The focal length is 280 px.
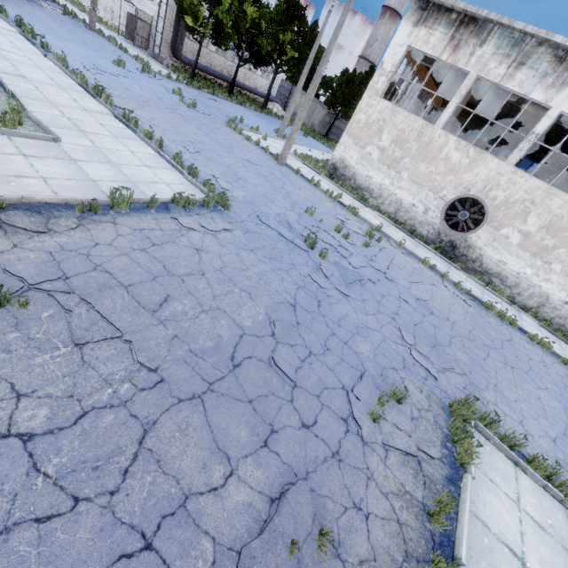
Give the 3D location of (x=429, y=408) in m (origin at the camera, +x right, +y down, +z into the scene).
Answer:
(3.05, 2.62, 5.97)

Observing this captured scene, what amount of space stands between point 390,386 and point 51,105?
516 inches

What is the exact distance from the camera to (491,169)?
14.7 m

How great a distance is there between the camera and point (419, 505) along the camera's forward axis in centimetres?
422

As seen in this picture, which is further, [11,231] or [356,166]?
[356,166]

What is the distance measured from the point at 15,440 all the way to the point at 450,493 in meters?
5.97

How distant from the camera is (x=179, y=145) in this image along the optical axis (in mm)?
11664

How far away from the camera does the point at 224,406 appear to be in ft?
13.4

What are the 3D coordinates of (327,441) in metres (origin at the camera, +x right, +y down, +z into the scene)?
(0.68, 2.42, 4.37)

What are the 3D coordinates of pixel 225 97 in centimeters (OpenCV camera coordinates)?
(-557, -1790, 2722)

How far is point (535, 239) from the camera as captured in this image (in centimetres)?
1436

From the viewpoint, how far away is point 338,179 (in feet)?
63.9

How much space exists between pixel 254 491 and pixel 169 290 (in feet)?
11.6

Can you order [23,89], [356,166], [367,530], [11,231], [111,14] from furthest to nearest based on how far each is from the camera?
1. [111,14]
2. [356,166]
3. [23,89]
4. [11,231]
5. [367,530]

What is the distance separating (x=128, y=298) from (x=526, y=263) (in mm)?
18294

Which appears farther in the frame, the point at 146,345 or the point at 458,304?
the point at 458,304

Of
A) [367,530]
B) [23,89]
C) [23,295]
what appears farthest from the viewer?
[23,89]

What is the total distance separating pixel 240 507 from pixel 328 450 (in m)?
1.54

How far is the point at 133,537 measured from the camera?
2.71 meters

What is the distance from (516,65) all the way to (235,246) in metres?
16.3

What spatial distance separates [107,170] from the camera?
7.67m

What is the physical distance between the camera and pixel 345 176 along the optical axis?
19.1m

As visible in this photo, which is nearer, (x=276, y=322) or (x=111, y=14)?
(x=276, y=322)
